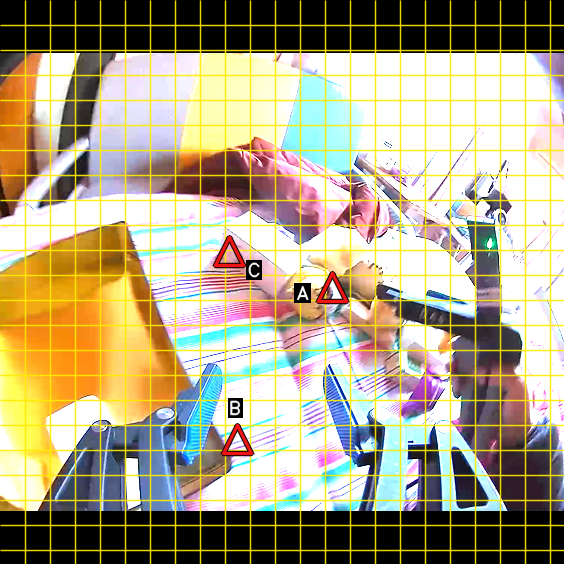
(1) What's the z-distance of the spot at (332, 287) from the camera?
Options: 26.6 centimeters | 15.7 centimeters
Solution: 26.6 centimeters
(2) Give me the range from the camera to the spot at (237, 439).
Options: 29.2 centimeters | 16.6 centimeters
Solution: 16.6 centimeters
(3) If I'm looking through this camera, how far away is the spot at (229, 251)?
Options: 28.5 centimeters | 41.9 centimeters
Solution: 28.5 centimeters
